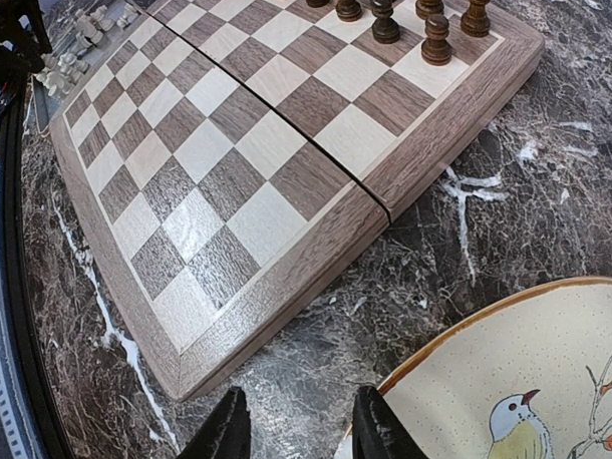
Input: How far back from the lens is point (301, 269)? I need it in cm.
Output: 15.0
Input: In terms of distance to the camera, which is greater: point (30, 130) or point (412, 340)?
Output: point (30, 130)
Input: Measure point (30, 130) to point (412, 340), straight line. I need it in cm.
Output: 45.2
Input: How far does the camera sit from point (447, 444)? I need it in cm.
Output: 12.6
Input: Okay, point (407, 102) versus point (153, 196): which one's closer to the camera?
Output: point (407, 102)
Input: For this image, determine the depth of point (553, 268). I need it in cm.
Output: 14.0
